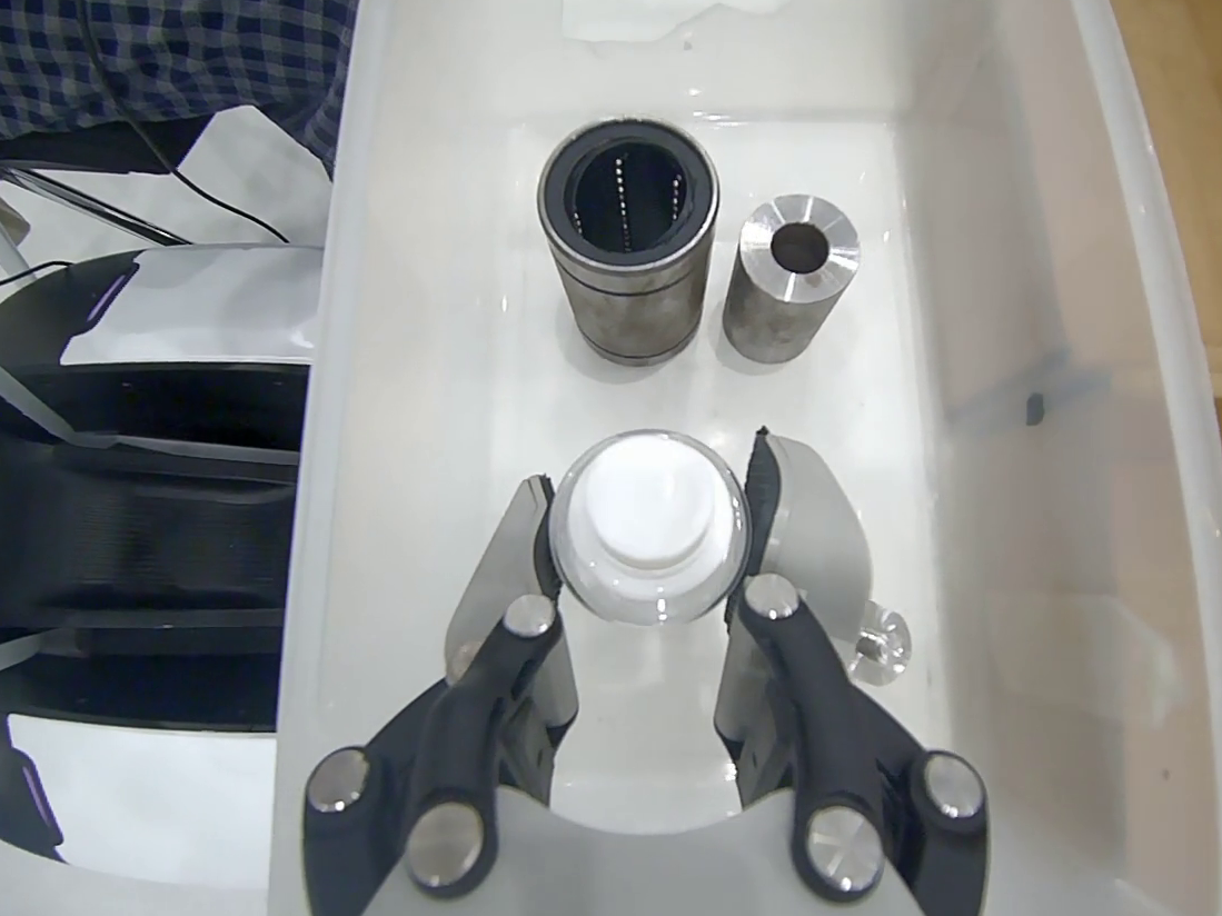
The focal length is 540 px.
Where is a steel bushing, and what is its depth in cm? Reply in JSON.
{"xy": [797, 285], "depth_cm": 16.4}
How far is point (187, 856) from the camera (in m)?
0.403
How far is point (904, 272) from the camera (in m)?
0.216
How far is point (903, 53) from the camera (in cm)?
18.0
